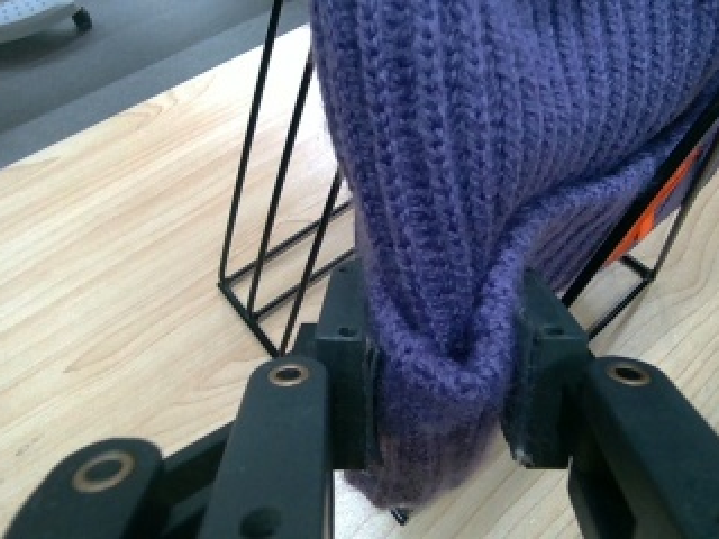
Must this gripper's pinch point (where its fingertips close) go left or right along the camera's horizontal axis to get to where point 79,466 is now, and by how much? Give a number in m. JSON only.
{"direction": "left", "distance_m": 0.048}

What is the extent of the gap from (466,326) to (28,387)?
0.26 meters

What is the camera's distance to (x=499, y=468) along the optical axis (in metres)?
0.22

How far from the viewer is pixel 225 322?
269 mm

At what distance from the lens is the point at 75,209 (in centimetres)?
32.3

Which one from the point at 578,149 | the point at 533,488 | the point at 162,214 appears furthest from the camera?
the point at 162,214

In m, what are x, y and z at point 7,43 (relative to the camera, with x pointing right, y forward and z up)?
(-1.060, 1.498, 0.683)

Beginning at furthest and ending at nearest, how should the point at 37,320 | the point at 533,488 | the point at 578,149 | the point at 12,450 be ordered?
the point at 37,320, the point at 12,450, the point at 533,488, the point at 578,149

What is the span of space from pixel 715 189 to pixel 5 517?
42.4cm

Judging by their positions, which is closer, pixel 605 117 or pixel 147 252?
pixel 605 117

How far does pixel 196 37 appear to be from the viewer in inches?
57.68

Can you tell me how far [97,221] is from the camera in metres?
0.32

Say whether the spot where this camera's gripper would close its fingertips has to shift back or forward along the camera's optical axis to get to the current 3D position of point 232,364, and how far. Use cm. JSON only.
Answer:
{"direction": "forward", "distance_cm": 14.3}

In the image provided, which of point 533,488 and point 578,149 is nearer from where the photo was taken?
point 578,149

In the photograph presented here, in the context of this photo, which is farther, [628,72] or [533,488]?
[533,488]

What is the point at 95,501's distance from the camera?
0.05 meters

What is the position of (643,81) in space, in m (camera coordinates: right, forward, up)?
(0.060, 0.100, 0.040)

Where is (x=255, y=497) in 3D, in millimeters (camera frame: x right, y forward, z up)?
(-11, 50, -23)

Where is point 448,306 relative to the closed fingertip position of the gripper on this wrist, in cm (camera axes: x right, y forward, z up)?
(-0.1, -3.4, 0.0)

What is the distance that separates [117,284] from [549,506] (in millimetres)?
255

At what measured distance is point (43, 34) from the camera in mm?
1515

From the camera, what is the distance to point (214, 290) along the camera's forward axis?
0.920 feet

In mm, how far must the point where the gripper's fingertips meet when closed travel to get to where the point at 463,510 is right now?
142

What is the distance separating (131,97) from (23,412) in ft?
4.20

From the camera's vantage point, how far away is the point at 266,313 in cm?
27.0

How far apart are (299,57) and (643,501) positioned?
41.3 centimetres

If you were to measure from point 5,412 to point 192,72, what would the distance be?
1.31m
